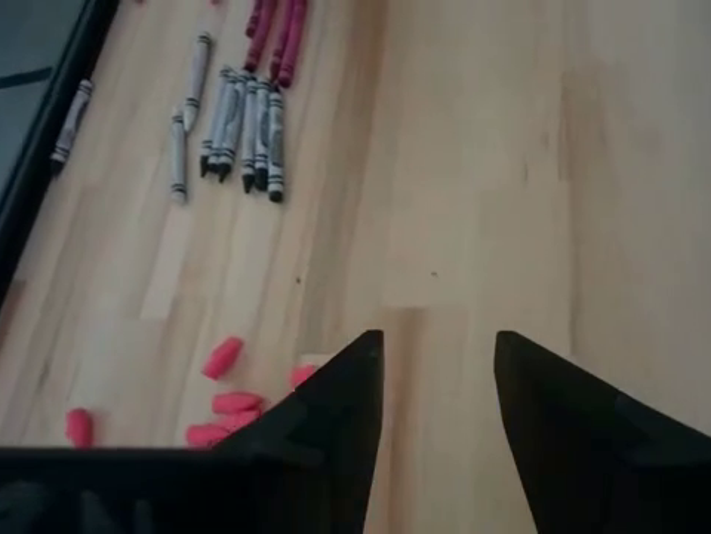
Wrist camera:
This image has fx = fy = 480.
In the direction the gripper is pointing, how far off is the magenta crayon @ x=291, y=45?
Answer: That'd be 10.7 inches.
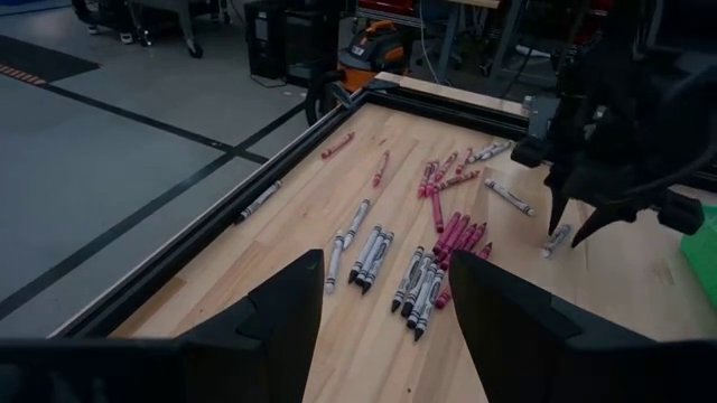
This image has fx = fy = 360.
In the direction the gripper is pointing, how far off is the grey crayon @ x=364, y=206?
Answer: That'd be 12.8 inches.
